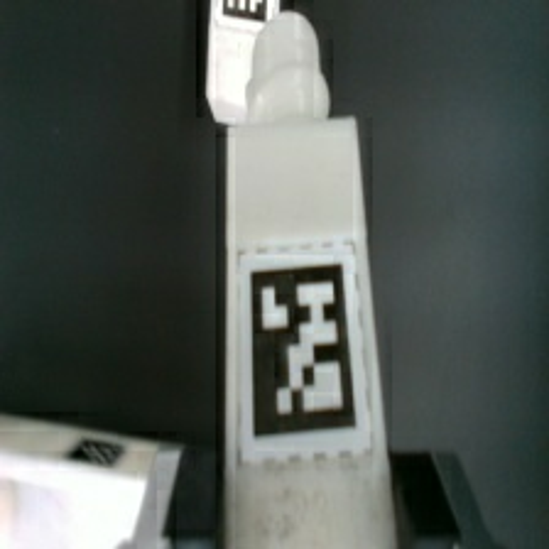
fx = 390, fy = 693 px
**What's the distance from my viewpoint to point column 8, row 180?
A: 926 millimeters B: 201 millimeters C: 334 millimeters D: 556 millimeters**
B

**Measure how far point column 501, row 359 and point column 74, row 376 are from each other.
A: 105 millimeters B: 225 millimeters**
B

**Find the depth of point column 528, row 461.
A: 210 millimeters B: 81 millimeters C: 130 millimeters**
A

